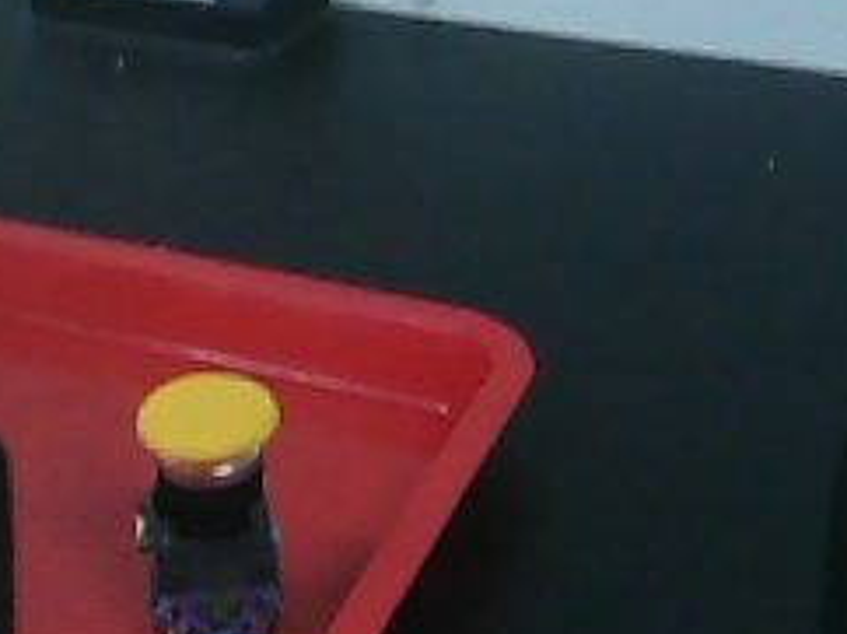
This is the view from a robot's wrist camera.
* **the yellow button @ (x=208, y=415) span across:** 1.5 in.
